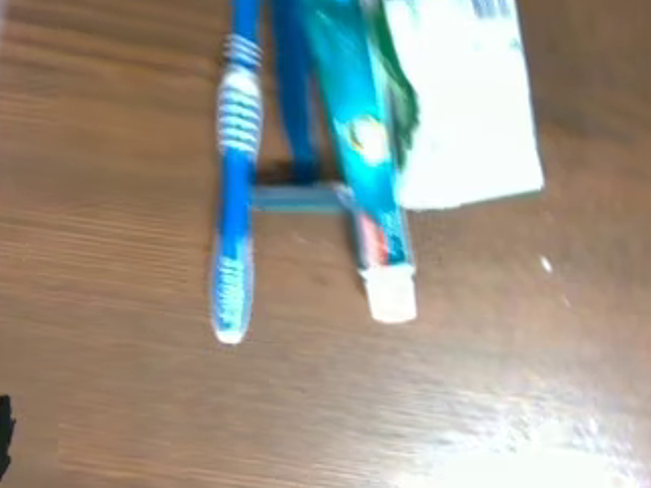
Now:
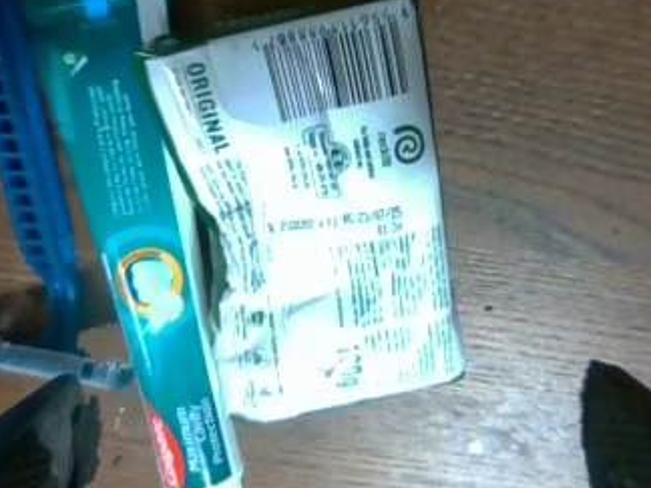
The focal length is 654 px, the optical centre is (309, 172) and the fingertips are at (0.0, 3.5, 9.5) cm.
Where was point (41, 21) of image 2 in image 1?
out of view
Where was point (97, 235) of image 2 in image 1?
[336, 111]
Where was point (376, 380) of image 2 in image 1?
[494, 179]
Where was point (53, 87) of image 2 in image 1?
[315, 34]
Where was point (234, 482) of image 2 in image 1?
[410, 264]
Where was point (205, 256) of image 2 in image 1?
[395, 117]
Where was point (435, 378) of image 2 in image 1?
[526, 188]
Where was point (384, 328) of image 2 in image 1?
[498, 147]
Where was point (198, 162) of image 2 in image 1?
[405, 52]
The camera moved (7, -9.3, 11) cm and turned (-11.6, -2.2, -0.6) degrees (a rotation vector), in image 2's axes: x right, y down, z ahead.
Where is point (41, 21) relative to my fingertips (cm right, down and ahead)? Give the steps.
Match in image 1: out of view, so can't triangulate
Depth by eye ≈ 14.4 cm
Right of the camera = (x − centre x) × depth / focal length = (41 − 309) × 14.4 / 654 = -5.9 cm
Down from the camera = (y − centre y) × depth / focal length = (21 − 172) × 14.4 / 654 = -3.3 cm
Offset = (right, down, depth) − fingertips = (-5.9, -3.3, 14.4) − (0.0, 3.5, 9.5) = (-5.9, -6.8, 4.9) cm
Would the fingertips close on that exact spot? no
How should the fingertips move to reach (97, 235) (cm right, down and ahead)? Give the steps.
Match in image 1: (336, 111)
Lens distortion: small
With the camera's turn undone = (336, 111) rotated by (11.6, 2.2, 0.6) degrees = (364, -27)
Parallax in x = 364 − 97 = 267 px
Pixels from centre = 364 − 309 = 55 px
Depth = (focal length × move right − pixels from centre × move ahead) / parallax = (654 × 7 − 55 × 11) / 267 = (4578 − 605) / 267 = 3973 / 267 = 14.9 cm
Right of the camera = (x − centre x) × depth / focal length = (97 − 309) × 14.9 / 654 = -4.8 cm
Down from the camera = (y − centre y) × depth / focal length = (235 − 172) × 14.9 / 654 = 1.4 cm
Offset = (right, down, depth) − fingertips = (-4.8, 1.4, 14.9) − (0.0, 3.5, 9.5) = (-4.8, -2.1, 5.4) cm
Would the fingertips close on that exact spot? no
